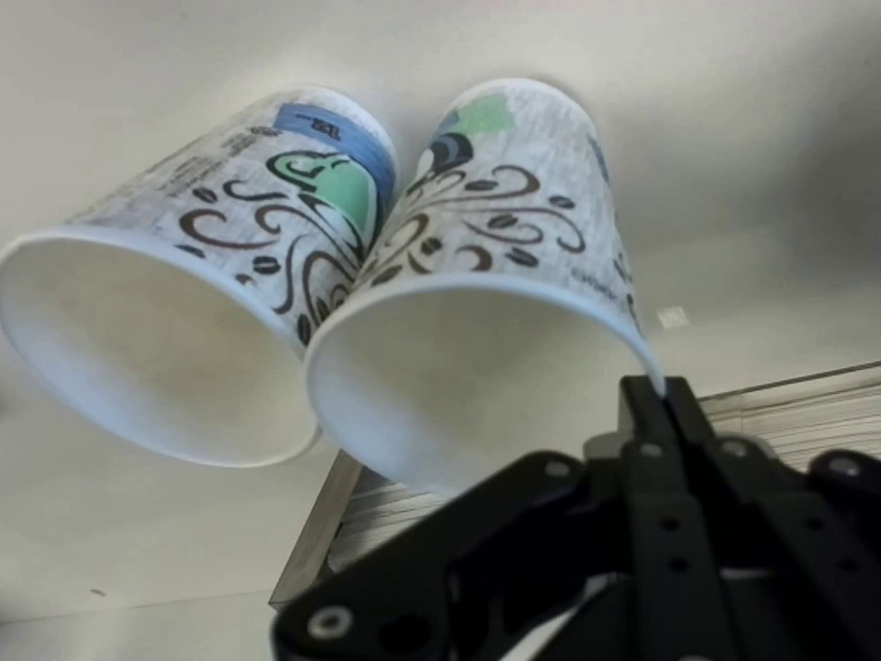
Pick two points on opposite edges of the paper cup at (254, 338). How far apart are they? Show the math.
Real size ≈ 8.6 cm
Edges: (156, 165), (312, 440)
Apparent size = sqrt((312 - 156)^2 + (440 - 165)^2) = 316 px
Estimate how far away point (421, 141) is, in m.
0.251
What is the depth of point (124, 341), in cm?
20.7
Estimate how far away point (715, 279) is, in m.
0.275
